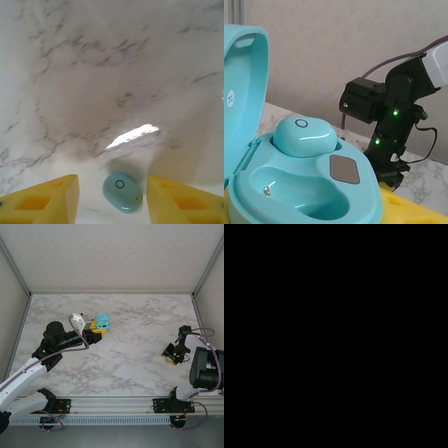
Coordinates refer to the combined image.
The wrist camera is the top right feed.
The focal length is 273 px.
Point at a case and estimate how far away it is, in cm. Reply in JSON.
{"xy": [304, 197], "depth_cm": 7.9}
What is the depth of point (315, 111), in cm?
86.1
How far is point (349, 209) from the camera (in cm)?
6.7
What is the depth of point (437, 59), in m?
0.36
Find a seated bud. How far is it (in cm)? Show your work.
Pixel: (303, 136)
Edge pixels: (273, 137), (336, 137)
Size in pixels = 336 - 273 = 63 px
Real size ≈ 2.2 cm
Distance from the camera = focal length × real size / size in pixels = 273 × 2.2 / 63 = 9.5 cm
